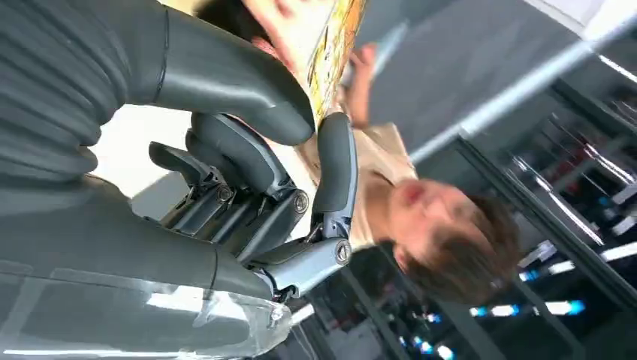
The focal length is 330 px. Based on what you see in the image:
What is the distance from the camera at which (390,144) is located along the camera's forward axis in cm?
97.1

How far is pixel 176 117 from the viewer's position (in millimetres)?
525

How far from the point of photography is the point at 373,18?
589 mm

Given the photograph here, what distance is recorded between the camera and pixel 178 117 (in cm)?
52.7

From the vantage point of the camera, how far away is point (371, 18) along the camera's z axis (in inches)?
23.05

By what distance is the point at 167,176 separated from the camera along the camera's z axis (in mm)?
631
